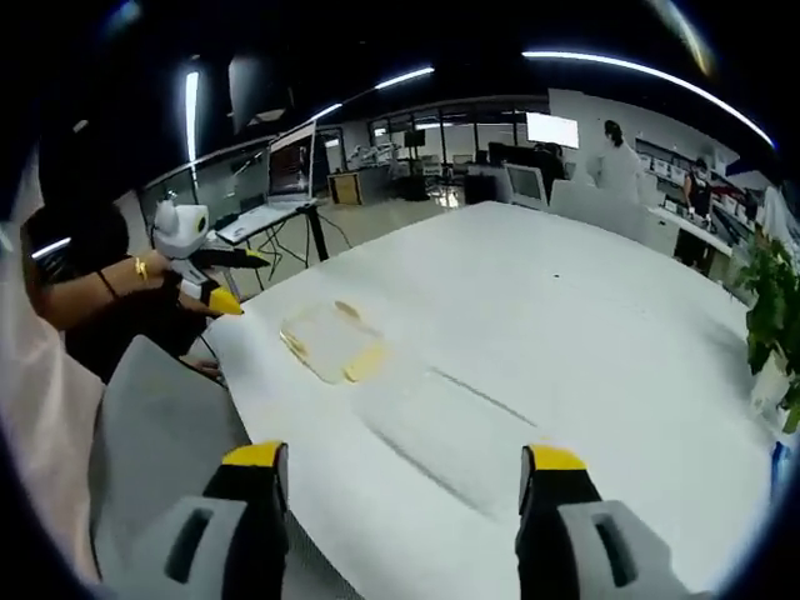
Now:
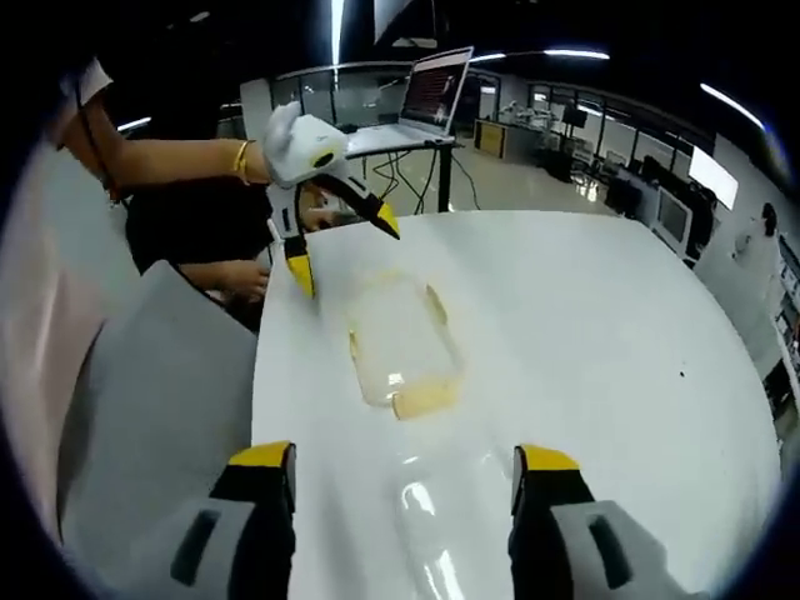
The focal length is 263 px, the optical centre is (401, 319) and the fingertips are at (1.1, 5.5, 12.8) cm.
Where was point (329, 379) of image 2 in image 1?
[293, 383]
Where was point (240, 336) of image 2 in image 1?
[213, 389]
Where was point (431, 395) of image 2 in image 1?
[369, 359]
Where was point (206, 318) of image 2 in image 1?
[183, 379]
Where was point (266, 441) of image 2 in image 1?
[259, 442]
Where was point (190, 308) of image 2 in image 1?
[168, 372]
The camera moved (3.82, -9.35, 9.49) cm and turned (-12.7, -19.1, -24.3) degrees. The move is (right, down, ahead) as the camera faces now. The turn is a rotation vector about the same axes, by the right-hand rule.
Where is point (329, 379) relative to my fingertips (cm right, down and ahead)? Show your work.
In image 1: (293, 383)
Lens distortion: small
With the camera's turn undone = (293, 383) rotated by (12.7, 19.1, 24.3) degrees = (382, 294)
Shift in y = 294 − 379 = -85 px
Pixels from centre = 294 − 319 = -25 px
Depth = (focal length × move down − pixels from centre × move ahead) / shift = (263 × (-9.35) − (-25) × 9.49) / (-85) = (-2459.05 − (-237.25)) / (-85) = -2221.8 / (-85) = 26.1 cm
Right of the camera ≈ -7.5 cm
Down from the camera ≈ 6.3 cm
From the fingertips = (right, down, depth) − fingertips = (-7.5, 6.3, 26.1) − (1.1, 5.5, 12.8) = (-8.6, 0.8, 13.3) cm
Between the fingers? no
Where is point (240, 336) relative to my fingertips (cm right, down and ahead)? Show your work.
In image 1: (213, 389)
Lens distortion: too large to triangulate
Estimated depth ≈ 28.7 cm
Right of the camera ≈ -20.3 cm
Down from the camera ≈ 2.2 cm
From the fingertips = (right, down, depth) − fingertips = (-20.3, 2.2, 28.7) − (1.1, 5.5, 12.8) = (-21.4, -3.3, 15.9) cm
Between the fingers? no
